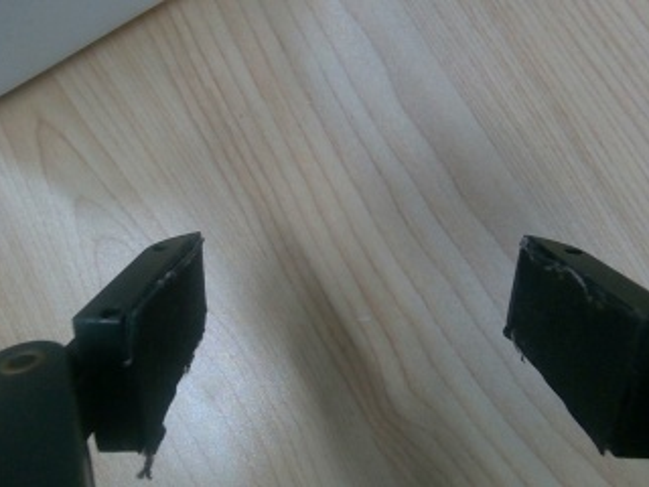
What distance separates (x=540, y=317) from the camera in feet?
0.30

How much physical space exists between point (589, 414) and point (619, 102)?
0.412ft

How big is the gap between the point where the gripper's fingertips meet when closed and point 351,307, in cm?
3.7

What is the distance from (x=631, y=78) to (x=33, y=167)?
0.21m

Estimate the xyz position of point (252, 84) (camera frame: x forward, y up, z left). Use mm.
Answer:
(152, 55, 25)

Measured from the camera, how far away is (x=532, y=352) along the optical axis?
94 mm

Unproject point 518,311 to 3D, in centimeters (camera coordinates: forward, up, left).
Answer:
(9.9, -1.5, -4.3)

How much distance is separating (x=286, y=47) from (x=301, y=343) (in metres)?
0.10

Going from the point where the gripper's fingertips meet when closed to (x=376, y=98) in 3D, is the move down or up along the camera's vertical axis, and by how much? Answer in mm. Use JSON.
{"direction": "up", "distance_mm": 57}

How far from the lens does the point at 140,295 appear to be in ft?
0.23

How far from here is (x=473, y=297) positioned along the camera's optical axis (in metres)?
0.15

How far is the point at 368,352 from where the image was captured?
0.14 metres

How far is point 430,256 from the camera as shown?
0.15 m

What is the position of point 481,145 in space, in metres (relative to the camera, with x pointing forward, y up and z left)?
(0.153, 0.034, -0.054)

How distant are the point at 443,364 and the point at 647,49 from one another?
13.3 cm

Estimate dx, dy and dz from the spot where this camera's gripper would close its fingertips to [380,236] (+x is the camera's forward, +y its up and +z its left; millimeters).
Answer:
(36, 9, -13)

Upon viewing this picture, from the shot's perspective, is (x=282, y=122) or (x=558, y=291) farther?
(x=282, y=122)

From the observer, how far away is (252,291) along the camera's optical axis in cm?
14.6

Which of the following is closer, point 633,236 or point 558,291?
point 558,291

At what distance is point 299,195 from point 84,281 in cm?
7.7

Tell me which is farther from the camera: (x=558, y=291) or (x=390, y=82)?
(x=390, y=82)

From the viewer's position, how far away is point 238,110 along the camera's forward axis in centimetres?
15.1

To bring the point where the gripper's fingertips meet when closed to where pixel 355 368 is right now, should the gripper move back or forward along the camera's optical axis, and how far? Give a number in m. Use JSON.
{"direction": "forward", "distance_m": 0.032}

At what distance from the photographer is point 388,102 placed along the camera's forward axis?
0.503ft

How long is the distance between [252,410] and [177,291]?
75mm
